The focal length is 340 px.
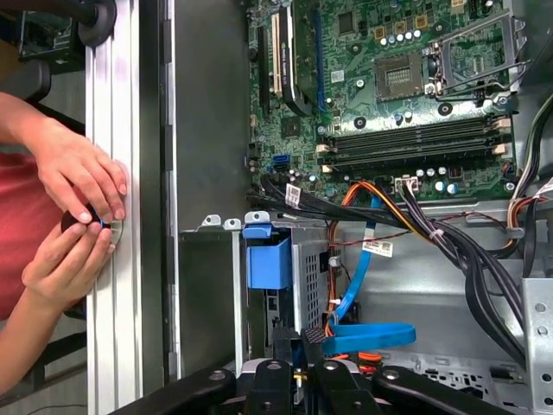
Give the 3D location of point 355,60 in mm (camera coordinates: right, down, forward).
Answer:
(80, -149, 338)

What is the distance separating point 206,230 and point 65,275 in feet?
0.966

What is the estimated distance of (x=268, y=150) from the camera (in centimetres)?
37.2

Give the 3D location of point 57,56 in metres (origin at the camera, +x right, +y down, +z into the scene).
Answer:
(-1.092, -0.779, 1.706)

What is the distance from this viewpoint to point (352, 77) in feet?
1.111

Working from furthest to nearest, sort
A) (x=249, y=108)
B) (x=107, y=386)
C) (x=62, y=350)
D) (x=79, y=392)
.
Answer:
(x=79, y=392) → (x=62, y=350) → (x=107, y=386) → (x=249, y=108)

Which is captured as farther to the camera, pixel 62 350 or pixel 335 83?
pixel 62 350

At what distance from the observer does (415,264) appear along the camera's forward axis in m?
0.324

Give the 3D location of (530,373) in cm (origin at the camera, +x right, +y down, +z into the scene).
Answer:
(11.5, 7.2, 15.1)

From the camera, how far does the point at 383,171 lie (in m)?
0.317

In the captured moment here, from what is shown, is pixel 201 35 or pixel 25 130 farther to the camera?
pixel 25 130

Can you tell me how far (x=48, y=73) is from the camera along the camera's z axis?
2.257 ft

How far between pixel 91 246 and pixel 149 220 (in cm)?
26.4

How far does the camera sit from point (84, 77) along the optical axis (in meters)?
1.745

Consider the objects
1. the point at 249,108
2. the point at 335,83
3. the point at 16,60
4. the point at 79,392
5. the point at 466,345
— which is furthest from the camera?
the point at 16,60

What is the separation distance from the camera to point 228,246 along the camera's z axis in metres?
0.332

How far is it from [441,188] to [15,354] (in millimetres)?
641

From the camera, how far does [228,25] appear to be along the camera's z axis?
0.346 metres

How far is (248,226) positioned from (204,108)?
0.123 meters

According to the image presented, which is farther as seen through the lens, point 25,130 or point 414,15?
point 25,130

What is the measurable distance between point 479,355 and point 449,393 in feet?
0.821

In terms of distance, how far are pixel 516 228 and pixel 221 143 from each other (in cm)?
24.7

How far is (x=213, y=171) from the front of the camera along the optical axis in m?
0.294
